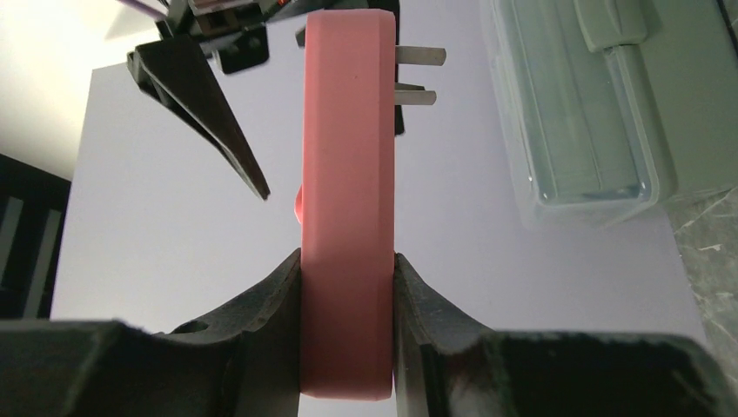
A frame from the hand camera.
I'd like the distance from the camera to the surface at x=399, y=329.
It's roughly 4.0 in from the lens.
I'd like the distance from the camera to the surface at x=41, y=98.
It's roughly 47.6 in from the lens.
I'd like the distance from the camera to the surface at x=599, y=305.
It's roughly 22.4 in from the lens.
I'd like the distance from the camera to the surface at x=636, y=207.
It's roughly 15.8 in from the lens.
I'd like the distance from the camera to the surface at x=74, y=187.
It's roughly 35.3 in from the lens.
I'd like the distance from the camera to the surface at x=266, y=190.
It's roughly 7.1 in from the lens.
